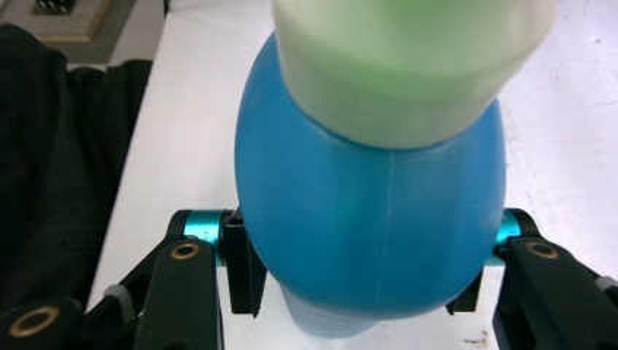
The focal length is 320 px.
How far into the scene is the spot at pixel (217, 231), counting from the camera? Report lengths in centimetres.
7.8 centimetres.
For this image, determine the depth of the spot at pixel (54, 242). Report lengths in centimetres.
21.2 centimetres.
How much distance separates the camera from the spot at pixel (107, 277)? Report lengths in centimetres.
21.0 centimetres.
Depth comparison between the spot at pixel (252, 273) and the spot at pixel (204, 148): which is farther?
The spot at pixel (204, 148).
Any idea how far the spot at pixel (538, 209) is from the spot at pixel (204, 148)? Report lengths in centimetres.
24.9 centimetres.
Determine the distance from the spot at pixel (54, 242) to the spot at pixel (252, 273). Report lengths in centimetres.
20.5 centimetres.
